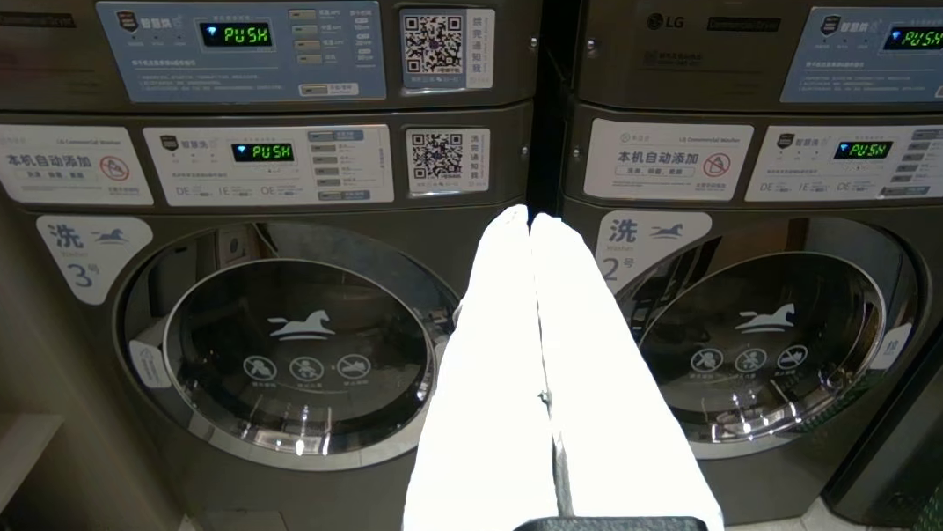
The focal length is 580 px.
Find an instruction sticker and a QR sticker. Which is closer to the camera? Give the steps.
Instruction sticker: at (654, 160), depth ≈ 71.4 cm
QR sticker: at (434, 31), depth ≈ 61.1 cm
Comparison: 61.1 < 71.4
Closer to the camera: QR sticker
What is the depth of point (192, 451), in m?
1.06
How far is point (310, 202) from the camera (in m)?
0.73
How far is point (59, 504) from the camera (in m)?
1.18
